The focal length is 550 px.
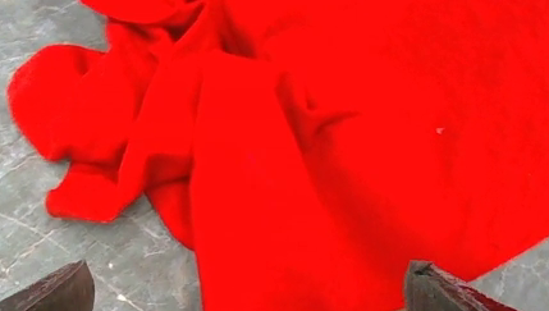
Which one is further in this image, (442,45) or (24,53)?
(24,53)

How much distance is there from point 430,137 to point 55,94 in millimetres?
175

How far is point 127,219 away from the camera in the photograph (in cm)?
25.1

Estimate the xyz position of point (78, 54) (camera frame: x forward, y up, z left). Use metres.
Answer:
(0.289, 0.052, 0.102)

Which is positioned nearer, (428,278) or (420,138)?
(428,278)

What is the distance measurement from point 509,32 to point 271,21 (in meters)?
0.110

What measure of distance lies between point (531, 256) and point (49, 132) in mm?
244

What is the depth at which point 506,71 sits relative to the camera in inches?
8.54

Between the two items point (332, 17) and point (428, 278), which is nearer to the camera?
point (428, 278)

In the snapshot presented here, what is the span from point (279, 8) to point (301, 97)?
54 mm

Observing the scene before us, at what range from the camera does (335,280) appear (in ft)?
0.678

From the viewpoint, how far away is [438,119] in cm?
23.5

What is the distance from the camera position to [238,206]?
0.726 ft

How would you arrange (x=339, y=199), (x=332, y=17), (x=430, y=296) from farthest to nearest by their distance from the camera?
(x=332, y=17), (x=339, y=199), (x=430, y=296)

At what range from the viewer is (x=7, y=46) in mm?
314

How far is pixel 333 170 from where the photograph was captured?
0.764ft

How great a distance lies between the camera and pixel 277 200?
0.220 m

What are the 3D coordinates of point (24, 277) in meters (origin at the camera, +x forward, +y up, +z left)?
(0.224, -0.051, 0.105)

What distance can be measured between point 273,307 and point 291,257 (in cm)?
2.0

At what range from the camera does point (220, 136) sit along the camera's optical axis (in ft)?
0.769

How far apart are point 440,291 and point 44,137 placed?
0.675 feet

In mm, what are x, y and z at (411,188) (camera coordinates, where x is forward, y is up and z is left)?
(226, -14, -55)

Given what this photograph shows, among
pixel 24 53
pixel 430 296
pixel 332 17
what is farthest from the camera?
pixel 24 53
